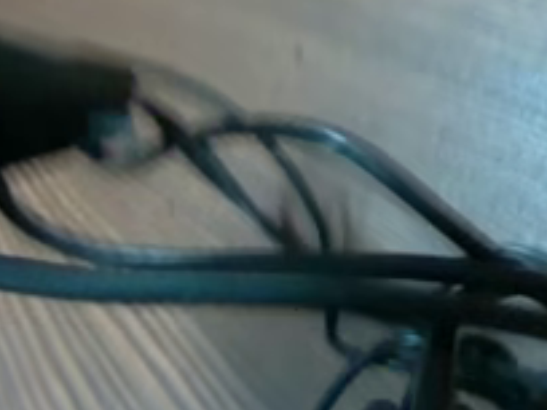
Query: If I'm looking through this camera, how far away is point (186, 92) (meters)? No need to be exact.
Result: 0.35
Query: If I'm looking through this camera, how far away is point (167, 397) (meters)? No need to be exact.
Result: 0.30
Query: If I'm looking through this camera, how far away is point (486, 108) (meters)? No need to be exact.
Result: 0.24
Query: If I'm looking through this camera, how far away is point (172, 30) (meters)? No need to be exact.
Result: 0.38
Query: If I'm looking through this camera, how far away is point (52, 338) (meters)? No need to be exact.
Result: 0.36
Query: If I'm looking through this camera, how far away is point (87, 221) (meters)? No need to be exact.
Result: 0.37
